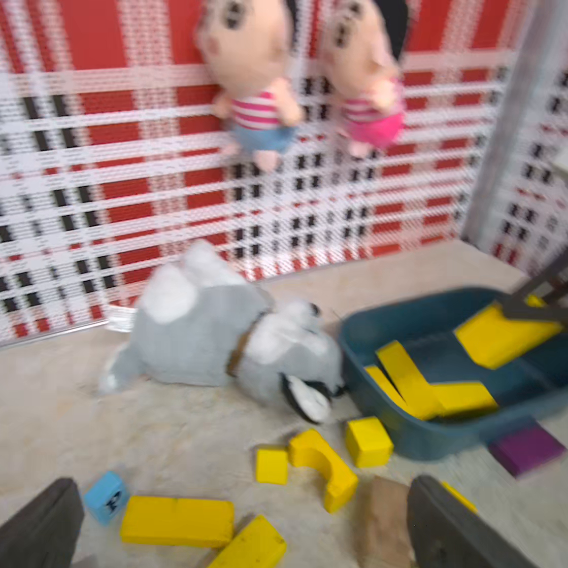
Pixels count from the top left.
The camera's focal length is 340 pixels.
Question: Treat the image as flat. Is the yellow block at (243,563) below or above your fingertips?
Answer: Below.

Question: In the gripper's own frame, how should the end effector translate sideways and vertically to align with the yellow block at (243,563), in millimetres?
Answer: 2 mm right; 192 mm down.

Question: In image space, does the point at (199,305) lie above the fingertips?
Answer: Yes.

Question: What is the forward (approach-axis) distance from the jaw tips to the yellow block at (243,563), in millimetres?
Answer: Approx. 83 mm.

